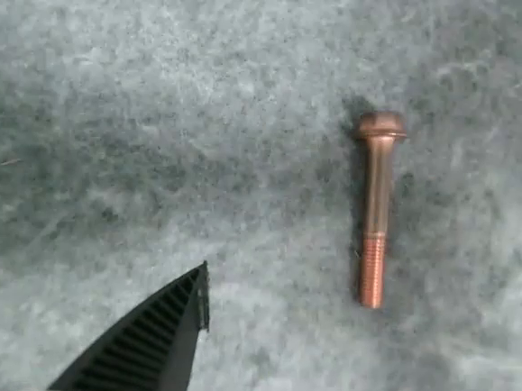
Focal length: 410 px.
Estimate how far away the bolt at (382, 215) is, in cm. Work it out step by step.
Actual span ≈ 7.0 cm
Opposite edges: (381, 112), (383, 294)
Span in pixels = √((383 − 381)² + (294 − 112)²) = 182 px
Depth = focal length × actual span / span in pixels = 410 × 7.0 / 182 = 15.8 cm
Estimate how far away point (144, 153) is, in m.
0.143
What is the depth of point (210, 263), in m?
0.148
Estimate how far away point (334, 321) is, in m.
0.157
